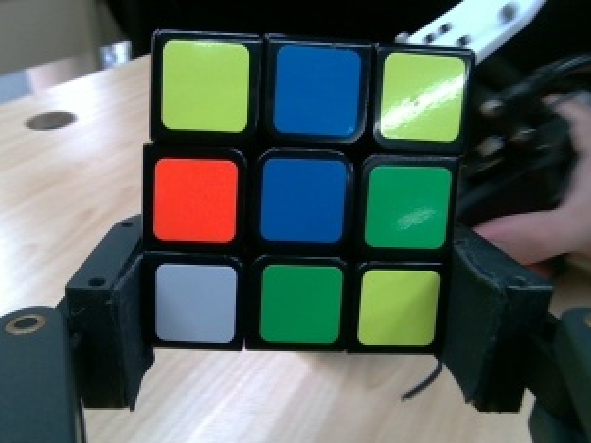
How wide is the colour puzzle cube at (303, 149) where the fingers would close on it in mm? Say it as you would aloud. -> sixty millimetres
